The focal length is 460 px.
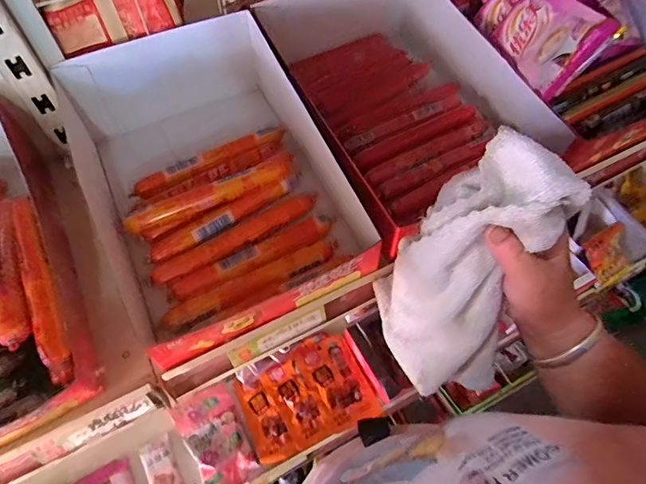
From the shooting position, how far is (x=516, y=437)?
11.57 inches

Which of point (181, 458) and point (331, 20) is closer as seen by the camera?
point (331, 20)

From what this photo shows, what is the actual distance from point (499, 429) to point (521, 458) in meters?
0.033

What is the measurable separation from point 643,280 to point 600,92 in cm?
79.2

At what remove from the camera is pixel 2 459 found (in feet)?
1.054

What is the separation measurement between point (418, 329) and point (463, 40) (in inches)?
12.56

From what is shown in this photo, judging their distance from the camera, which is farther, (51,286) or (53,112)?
(53,112)

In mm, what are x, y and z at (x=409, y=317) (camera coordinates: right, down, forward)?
(65, 57, 346)

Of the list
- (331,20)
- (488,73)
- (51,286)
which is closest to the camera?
(51,286)

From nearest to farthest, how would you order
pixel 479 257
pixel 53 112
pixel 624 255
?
pixel 479 257 → pixel 53 112 → pixel 624 255

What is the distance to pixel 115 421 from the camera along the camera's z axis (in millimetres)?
360

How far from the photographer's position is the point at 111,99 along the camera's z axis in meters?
0.454

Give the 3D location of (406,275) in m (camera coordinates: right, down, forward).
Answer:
(0.062, 0.024, 0.337)

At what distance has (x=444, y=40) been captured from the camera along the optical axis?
50.6cm

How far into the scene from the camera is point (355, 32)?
23.64 inches

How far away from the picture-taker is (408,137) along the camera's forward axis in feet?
1.477

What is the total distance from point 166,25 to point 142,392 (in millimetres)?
335

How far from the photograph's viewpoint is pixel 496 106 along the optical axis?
484 millimetres

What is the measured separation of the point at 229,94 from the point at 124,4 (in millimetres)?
125

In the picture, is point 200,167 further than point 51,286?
Yes

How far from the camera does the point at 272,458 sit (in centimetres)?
68.6

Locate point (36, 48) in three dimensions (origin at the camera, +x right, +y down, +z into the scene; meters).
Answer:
(-0.250, -0.168, 0.397)

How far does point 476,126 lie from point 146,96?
13.24 inches
